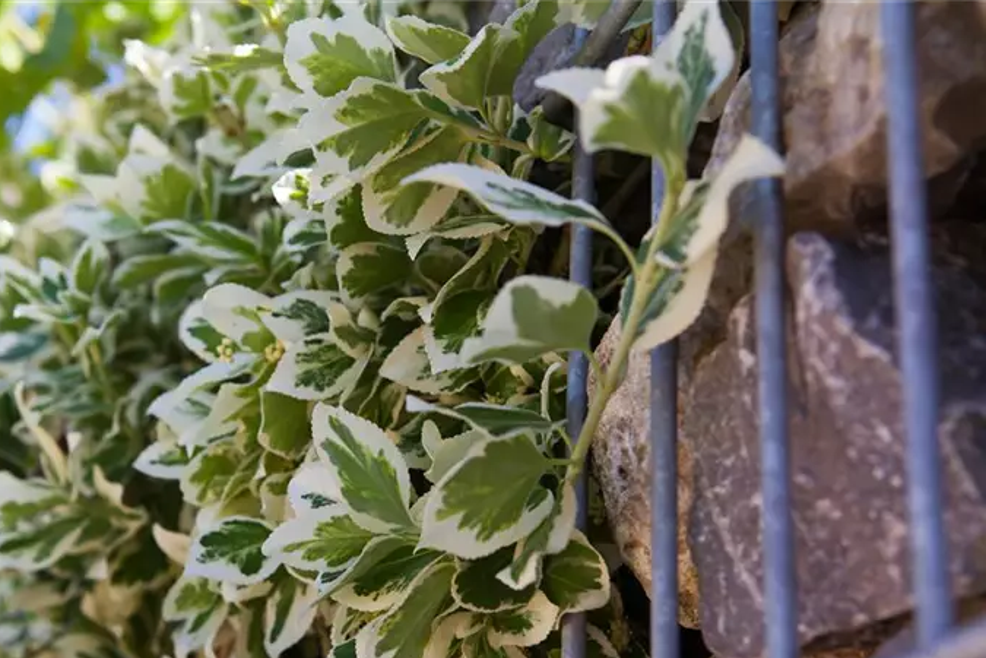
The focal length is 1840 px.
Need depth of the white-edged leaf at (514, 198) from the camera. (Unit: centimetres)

approximately 44.0 centimeters

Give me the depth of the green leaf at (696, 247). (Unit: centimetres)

approximately 41.7 centimeters

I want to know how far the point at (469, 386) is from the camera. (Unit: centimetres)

approximately 55.3 centimeters

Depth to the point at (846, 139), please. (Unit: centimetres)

approximately 41.7 centimeters

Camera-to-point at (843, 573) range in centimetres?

approximately 40.4 centimeters

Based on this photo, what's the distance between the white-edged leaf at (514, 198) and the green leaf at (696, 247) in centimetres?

approximately 4.7 centimeters

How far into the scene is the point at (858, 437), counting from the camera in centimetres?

approximately 40.2 centimeters

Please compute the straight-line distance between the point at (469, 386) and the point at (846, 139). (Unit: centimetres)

approximately 16.3 centimeters

